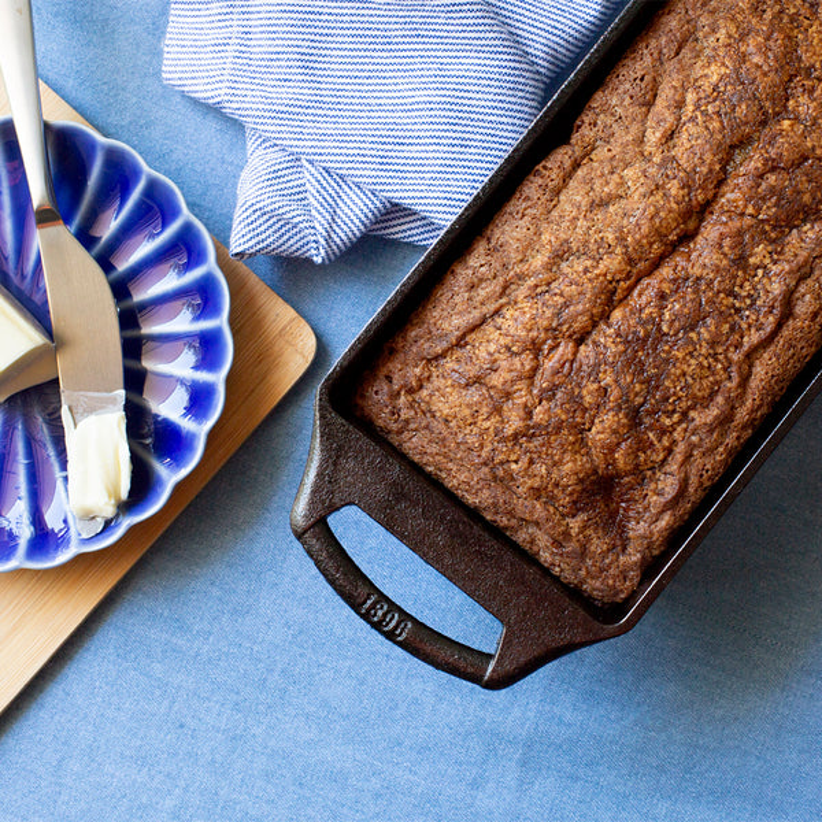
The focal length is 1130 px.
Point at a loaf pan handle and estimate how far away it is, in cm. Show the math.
Pixel: (443, 550)
Opposite edges: (308, 462), (555, 656)
Size in the image = sqrt((555 - 308)**2 + (656 - 462)**2) = 314 px
Real size ~ 10.1 cm
Distance from the camera = focal length * real size / size in the image = 1130 * 10.1 / 314 = 36.3 cm
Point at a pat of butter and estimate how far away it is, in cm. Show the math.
Pixel: (97, 463)
Opposite edges: (97, 413), (97, 517)
Size in the image = 517 - 413 = 104 px
Real size ~ 3.7 cm
Distance from the camera = focal length * real size / size in the image = 1130 * 3.7 / 104 = 40.2 cm
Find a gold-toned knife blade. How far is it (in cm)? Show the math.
Pixel: (80, 314)
Opposite edges: (55, 221), (102, 393)
Size in the image = sqrt((102 - 55)**2 + (393 - 221)**2) = 178 px
Real size ~ 6.4 cm
Distance from the camera = focal length * real size / size in the image = 1130 * 6.4 / 178 = 40.6 cm
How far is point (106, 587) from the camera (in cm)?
42.6
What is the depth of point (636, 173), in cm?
35.6
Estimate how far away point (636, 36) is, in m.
0.37
